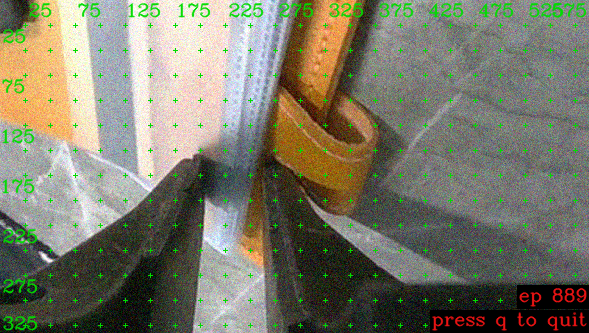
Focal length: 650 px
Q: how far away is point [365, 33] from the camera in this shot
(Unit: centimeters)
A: 12.1 cm
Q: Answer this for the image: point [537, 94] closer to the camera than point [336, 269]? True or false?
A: false
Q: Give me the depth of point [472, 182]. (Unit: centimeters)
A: 12.6 cm
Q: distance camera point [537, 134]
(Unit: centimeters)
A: 11.3 cm
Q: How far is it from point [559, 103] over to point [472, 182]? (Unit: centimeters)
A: 2.5 cm
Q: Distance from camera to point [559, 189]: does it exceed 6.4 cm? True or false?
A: true
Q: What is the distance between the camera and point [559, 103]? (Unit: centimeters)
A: 10.8 cm
